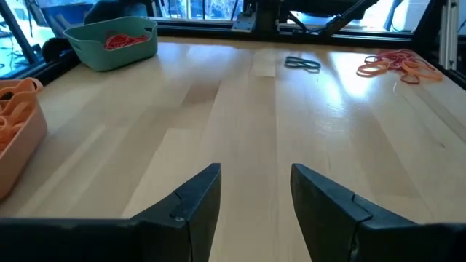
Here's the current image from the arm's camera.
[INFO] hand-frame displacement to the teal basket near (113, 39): Left by 9.4 inches / up by 2.8 inches / forward by 14.7 inches
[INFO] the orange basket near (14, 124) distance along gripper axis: 5.6 inches
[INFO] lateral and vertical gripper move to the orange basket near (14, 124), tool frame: Left by 9.7 inches / down by 0.8 inches
